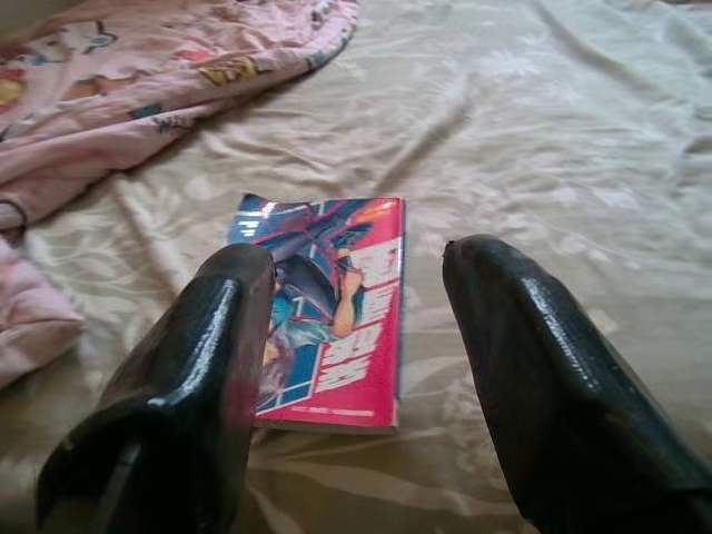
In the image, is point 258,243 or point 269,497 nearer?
point 269,497

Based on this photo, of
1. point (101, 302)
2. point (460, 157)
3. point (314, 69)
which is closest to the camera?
point (101, 302)

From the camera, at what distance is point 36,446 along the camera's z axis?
0.284m

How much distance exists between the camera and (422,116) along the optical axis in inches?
19.72

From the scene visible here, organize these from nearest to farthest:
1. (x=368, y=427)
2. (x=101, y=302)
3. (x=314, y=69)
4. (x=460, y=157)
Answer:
(x=368, y=427) < (x=101, y=302) < (x=460, y=157) < (x=314, y=69)

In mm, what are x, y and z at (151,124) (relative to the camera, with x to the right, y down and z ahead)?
(-214, -147, 468)

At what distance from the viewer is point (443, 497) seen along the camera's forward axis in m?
0.247

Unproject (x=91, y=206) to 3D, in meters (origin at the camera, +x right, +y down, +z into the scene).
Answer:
(-0.255, -0.054, 0.430)

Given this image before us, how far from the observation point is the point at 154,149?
47.5cm

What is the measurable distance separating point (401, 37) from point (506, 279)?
70.7 cm

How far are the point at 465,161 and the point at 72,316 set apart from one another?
35.4 centimetres

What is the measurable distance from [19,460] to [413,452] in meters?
0.250

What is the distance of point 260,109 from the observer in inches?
21.55

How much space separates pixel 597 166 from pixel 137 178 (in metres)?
0.448

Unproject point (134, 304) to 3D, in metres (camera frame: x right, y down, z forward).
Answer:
(-0.167, 0.032, 0.335)

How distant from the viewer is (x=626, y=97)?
484 mm

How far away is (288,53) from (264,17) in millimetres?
238

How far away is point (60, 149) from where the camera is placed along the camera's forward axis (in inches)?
16.82

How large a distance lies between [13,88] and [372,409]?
697 millimetres

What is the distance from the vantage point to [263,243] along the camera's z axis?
356mm

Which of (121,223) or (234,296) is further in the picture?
(121,223)

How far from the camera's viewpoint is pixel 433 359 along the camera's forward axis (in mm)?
276

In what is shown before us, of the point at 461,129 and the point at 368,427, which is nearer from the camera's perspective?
the point at 368,427
